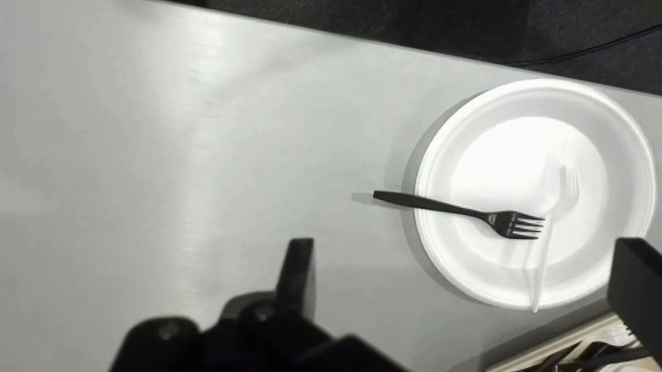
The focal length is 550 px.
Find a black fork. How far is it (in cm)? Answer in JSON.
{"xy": [459, 210], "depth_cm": 52.5}
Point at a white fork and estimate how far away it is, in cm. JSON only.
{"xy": [544, 260], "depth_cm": 55.2}
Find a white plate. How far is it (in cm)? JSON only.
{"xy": [508, 148], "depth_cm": 53.0}
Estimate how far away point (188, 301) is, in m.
0.562
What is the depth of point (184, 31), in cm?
50.1
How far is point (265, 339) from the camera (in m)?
0.107
